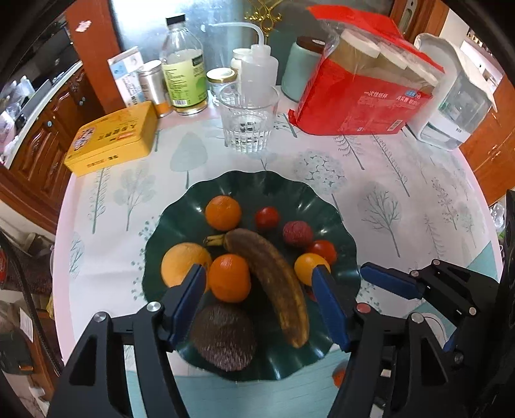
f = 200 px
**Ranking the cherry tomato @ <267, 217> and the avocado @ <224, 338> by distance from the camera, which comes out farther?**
The cherry tomato

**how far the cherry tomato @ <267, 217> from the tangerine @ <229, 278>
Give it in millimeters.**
82 mm

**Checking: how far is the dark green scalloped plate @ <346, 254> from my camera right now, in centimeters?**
21.3 cm

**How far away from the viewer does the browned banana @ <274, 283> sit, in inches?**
7.1 in

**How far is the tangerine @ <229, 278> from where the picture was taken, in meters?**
0.167 m

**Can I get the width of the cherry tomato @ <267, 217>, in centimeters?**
2.7 cm

